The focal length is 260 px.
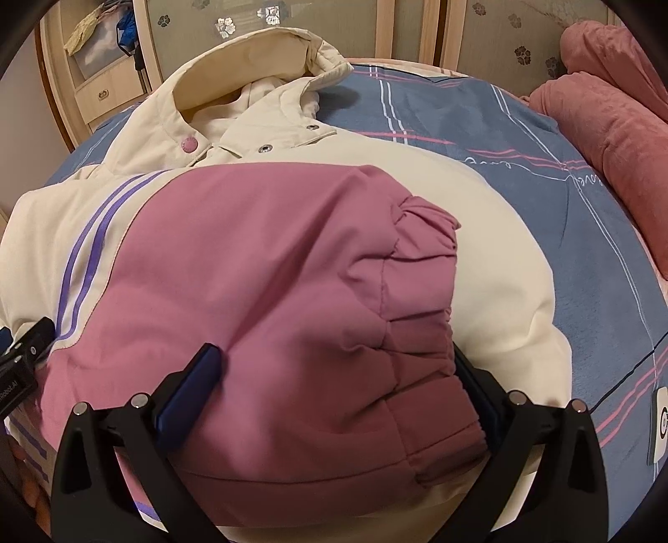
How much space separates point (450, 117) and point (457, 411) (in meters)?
0.407

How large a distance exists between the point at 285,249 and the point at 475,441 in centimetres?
9.3

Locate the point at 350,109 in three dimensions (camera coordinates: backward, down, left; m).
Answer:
(-0.313, -0.231, -0.027)

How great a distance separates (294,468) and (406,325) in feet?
0.194

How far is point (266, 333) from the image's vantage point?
0.289ft

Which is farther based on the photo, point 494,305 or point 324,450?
point 494,305

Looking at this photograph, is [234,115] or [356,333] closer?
[356,333]

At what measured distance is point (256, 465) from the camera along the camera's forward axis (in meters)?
0.061

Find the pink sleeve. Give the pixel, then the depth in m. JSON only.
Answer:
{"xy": [272, 272], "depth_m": 0.090}

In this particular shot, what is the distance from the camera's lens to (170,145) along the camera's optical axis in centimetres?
17.4

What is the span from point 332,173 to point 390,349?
2.90 inches

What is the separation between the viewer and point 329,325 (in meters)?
0.081

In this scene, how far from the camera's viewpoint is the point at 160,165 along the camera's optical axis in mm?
175

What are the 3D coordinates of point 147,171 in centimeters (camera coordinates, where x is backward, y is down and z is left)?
(-17.2, -9.0, 16.3)

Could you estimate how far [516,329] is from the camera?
89 millimetres

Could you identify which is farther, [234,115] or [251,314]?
[234,115]

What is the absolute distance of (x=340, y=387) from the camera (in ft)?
0.250

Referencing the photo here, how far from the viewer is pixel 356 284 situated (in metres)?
0.086
